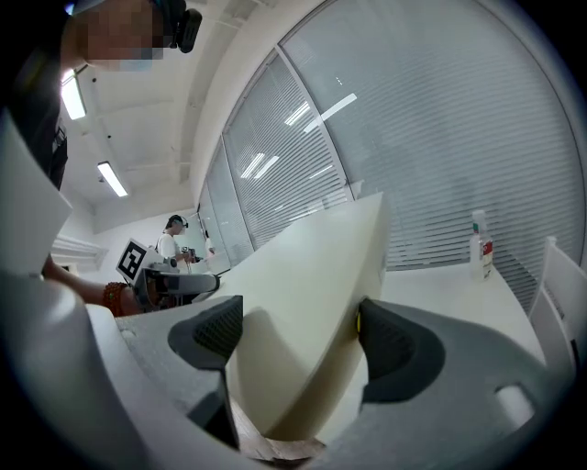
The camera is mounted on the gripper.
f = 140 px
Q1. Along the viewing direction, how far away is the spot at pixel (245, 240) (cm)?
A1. 150.9

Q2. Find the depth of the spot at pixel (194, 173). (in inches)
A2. 111.2

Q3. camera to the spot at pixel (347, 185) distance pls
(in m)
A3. 0.588

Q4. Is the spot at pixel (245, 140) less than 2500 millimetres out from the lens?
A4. Yes

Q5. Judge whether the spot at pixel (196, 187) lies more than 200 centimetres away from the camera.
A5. Yes

